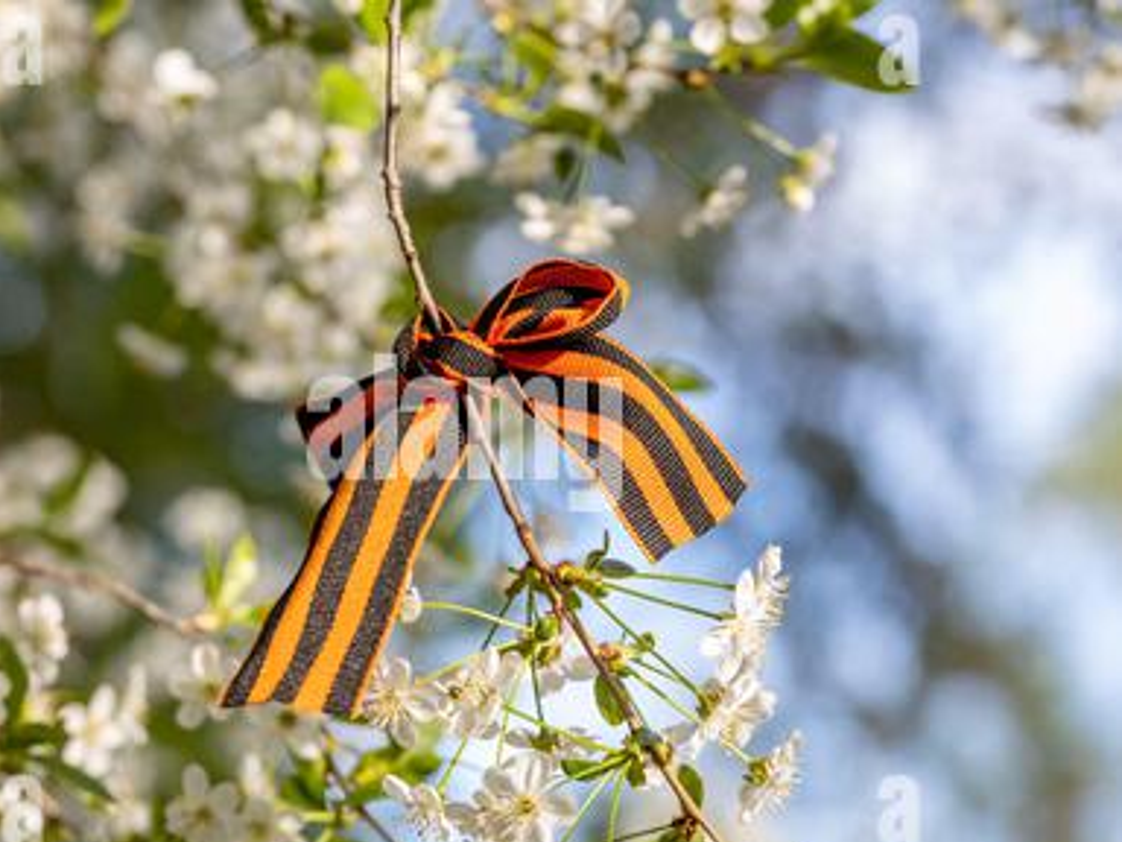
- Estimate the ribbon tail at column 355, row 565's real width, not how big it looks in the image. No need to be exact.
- 1 inch.
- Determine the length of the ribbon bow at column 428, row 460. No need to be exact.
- 5 inches.
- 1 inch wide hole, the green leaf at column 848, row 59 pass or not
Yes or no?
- Yes.
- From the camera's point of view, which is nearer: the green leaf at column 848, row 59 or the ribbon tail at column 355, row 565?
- The ribbon tail.
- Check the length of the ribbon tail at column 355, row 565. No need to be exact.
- 3 inches.
